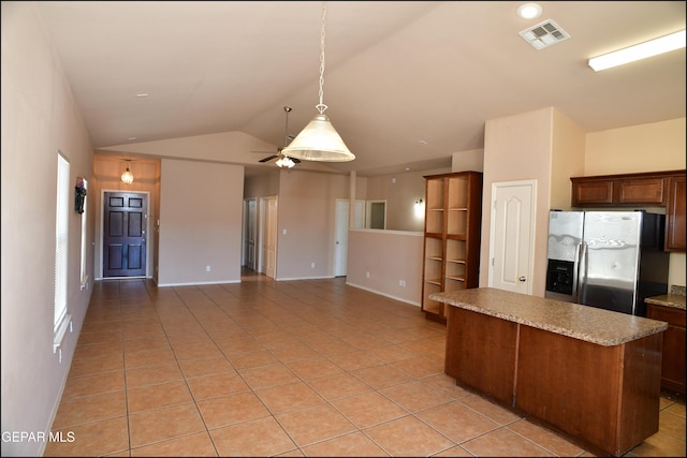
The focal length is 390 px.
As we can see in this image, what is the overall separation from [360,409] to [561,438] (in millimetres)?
1433

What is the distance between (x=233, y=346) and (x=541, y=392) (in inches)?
123

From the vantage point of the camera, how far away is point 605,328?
259cm

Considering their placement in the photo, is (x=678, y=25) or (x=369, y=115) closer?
(x=678, y=25)

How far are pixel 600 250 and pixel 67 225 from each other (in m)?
5.17

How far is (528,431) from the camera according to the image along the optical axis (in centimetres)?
281

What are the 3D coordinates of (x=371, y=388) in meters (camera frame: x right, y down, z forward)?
(0.25, 1.40, 3.45)

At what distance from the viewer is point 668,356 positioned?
3.51 m

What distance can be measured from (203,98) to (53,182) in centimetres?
234

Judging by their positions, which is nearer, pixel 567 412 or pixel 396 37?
pixel 567 412

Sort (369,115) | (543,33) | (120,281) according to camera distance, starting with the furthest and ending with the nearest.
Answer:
(120,281) > (369,115) > (543,33)

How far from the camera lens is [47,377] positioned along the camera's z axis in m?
2.63

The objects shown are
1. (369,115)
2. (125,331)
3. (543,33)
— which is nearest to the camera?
(543,33)

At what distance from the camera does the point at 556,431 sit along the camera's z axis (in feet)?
9.17

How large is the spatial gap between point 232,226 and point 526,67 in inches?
252

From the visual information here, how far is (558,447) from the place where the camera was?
8.63ft

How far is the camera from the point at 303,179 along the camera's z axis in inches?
361

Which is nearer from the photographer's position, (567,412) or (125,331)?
(567,412)

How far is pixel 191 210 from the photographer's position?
314 inches

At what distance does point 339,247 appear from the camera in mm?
9805

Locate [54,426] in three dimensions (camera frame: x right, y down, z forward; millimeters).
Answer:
(-1984, 1355, 2695)

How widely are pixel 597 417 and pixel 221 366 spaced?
3.13 m

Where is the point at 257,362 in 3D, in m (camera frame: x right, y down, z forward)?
(-0.88, 1.35, 4.00)
